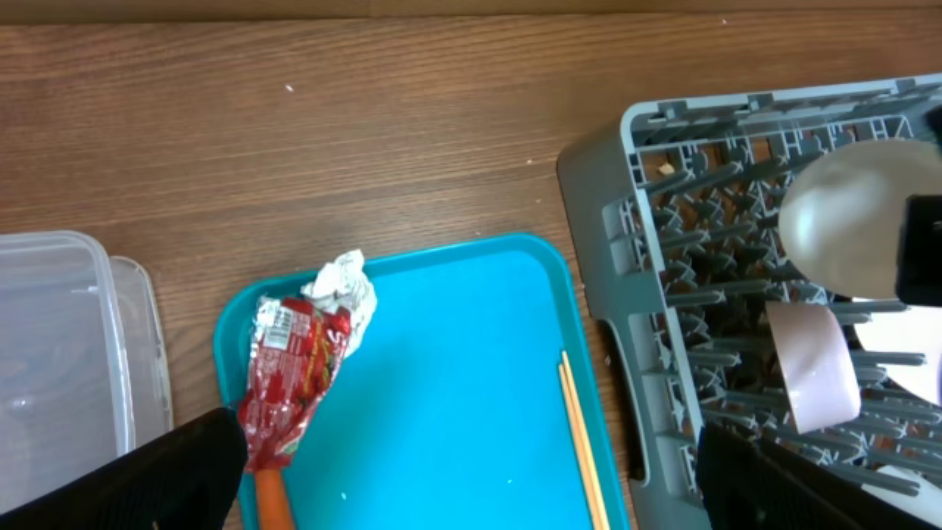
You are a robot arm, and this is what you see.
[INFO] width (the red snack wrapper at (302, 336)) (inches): 2.2
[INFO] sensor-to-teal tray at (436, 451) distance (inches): 16.0
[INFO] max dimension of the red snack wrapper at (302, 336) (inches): 4.9
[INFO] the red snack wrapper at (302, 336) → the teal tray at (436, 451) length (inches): 5.9
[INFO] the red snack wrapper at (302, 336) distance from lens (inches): 14.1
